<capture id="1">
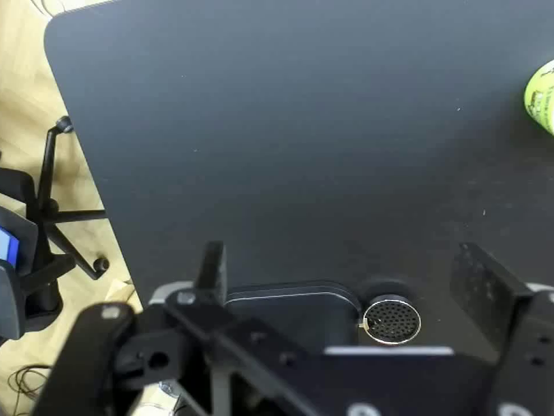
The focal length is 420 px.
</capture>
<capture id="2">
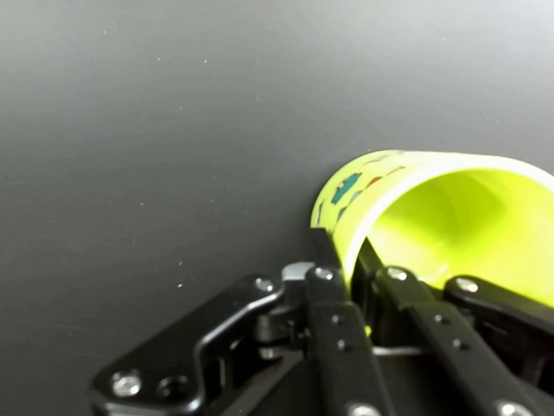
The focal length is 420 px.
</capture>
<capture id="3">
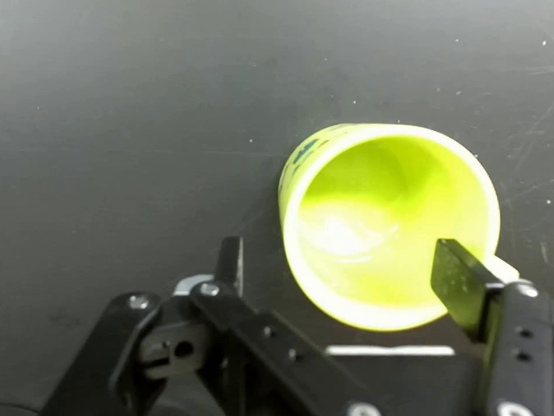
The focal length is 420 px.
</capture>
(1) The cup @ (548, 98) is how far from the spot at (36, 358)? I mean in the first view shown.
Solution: roughly 101.1 inches
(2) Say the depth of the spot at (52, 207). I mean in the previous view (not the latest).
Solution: Around 9.2 inches.
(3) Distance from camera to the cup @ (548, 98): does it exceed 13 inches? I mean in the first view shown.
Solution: yes
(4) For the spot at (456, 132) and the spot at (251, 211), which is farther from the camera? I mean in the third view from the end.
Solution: the spot at (251, 211)
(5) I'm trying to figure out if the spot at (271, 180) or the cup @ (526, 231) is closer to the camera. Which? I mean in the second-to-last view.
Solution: Pretty sure it's the cup @ (526, 231).
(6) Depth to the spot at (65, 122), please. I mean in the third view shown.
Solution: It's 9.8 inches away.
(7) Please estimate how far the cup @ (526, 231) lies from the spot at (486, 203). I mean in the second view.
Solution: Roughly 0.9 inches in a straight line.
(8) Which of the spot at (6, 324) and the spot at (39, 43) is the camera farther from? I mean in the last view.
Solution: I'd go with the spot at (6, 324).
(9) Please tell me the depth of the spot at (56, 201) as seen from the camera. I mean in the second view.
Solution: 9.2 inches.
